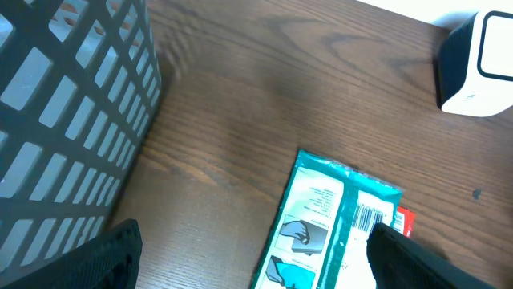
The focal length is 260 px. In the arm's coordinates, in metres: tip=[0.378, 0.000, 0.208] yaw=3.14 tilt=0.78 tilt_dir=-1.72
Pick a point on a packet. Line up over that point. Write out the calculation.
Packet: pixel (337, 201)
Where the gripper would land: (230, 232)
Offset right in the picture ≈ 0.124 m
Offset up in the picture ≈ 0.036 m
Picture right, in the arm's axes = (cos(yaw), sin(yaw)) = (cos(3.14), sin(3.14)) = (-1.000, 0.002)
Picture up, in the arm's axes = (-sin(yaw), cos(yaw)) = (-0.002, -1.000)
Move = offset right * picture right + offset up * picture up = 0.124 * (-1.000, 0.002) + 0.036 * (-0.002, -1.000) = (-0.124, -0.036) m
Target = tip + move = (0.378, 0.000) + (-0.124, -0.036) = (0.254, -0.036) m
Distance to move = sqrt((-0.124)^2 + (-0.036)^2) = 0.129 m
Already lined up (within 0.02 m)? 0.129 >= 0.02, so no
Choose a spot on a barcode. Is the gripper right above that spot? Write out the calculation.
Barcode: pixel (369, 216)
Where the gripper would land: (230, 232)
Offset right in the picture ≈ 0.162 m
Offset up in the picture ≈ 0.018 m
Picture right, in the arm's axes = (cos(yaw), sin(yaw)) = (cos(3.14), sin(3.14)) = (-1.000, 0.002)
Picture up, in the arm's axes = (-sin(yaw), cos(yaw)) = (-0.002, -1.000)
Move = offset right * picture right + offset up * picture up = 0.162 * (-1.000, 0.002) + 0.018 * (-0.002, -1.000) = (-0.162, -0.018) m
Target = tip + move = (0.378, 0.000) + (-0.162, -0.018) = (0.216, -0.018) m
Distance to move = sqrt((-0.162)^2 + (-0.018)^2) = 0.163 m
Lined up (within 0.02 m)? 0.163 >= 0.02, so no
